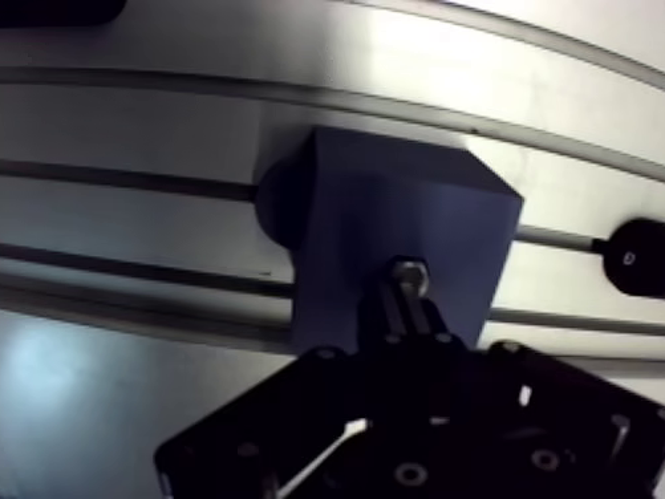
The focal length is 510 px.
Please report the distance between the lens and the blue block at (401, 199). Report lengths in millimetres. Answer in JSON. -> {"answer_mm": 171}
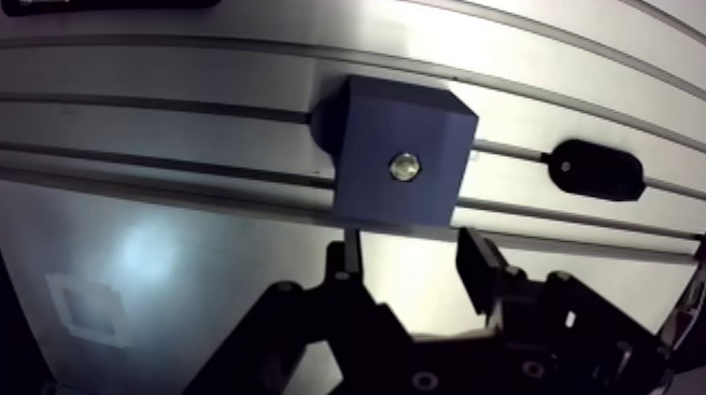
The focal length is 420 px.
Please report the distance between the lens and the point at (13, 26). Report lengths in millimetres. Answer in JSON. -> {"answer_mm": 242}
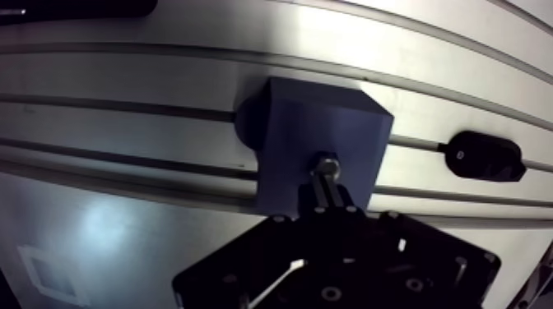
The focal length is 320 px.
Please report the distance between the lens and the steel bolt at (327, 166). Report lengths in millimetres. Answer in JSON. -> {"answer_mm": 182}
